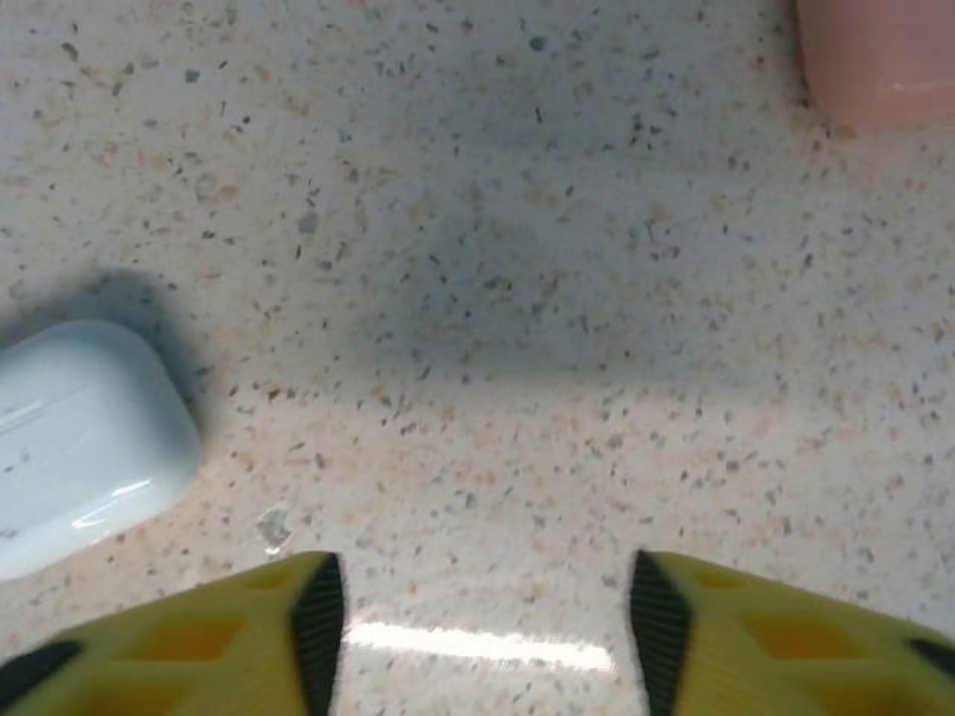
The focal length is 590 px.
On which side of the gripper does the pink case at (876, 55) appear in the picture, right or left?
right

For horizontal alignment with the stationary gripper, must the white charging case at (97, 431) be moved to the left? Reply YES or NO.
NO

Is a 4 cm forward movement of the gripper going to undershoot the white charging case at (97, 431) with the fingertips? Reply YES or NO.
NO

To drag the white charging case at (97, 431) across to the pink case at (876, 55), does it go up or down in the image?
up

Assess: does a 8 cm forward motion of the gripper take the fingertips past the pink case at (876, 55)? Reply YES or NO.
YES

